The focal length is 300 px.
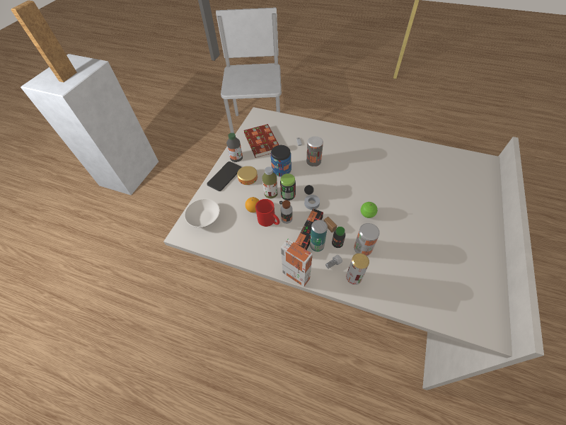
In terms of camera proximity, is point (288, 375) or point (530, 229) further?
point (530, 229)

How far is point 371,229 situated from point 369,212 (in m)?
0.146

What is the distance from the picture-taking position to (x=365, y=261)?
92.6cm

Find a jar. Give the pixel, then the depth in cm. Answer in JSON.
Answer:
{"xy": [281, 160], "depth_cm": 123.5}

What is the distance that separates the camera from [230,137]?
4.197ft

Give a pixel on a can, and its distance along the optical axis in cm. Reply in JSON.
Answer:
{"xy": [366, 239], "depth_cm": 98.9}

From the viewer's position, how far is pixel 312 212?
1154mm

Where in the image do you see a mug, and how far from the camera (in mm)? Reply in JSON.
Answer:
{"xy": [268, 217], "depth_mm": 1122}

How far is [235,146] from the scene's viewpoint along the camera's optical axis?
1.306 m

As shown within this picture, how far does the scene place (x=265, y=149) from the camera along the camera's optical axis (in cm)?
138.6

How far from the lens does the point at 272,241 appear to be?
1.132 m

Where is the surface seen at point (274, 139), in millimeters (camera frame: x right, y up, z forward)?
(-38, 339, 1423)

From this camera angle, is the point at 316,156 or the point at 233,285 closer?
the point at 316,156

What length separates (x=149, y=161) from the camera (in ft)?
7.727

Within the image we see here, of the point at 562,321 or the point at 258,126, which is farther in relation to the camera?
the point at 562,321

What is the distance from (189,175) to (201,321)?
1142 millimetres

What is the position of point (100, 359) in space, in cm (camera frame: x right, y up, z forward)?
(-96.7, -77.9, 161.5)

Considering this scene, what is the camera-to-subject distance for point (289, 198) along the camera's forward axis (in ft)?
4.013

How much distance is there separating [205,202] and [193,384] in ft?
3.180

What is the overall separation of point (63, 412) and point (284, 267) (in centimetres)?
141.3
